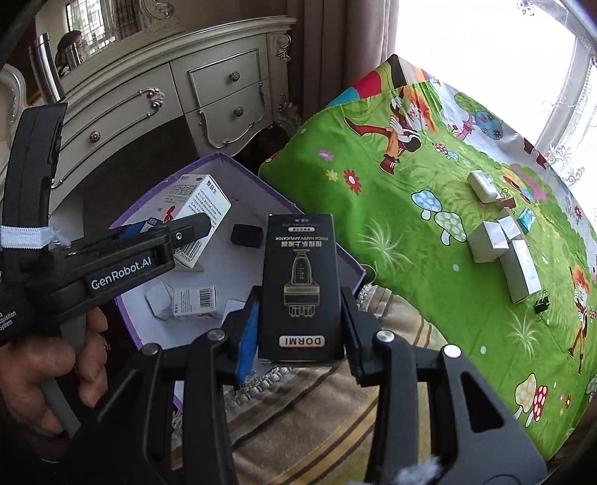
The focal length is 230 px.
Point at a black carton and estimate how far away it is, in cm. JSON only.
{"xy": [299, 312], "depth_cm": 9.6}
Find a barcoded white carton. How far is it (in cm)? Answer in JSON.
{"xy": [193, 194], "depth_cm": 15.6}
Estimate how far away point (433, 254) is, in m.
0.247
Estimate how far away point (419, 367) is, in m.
0.060
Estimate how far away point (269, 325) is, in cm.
9.2
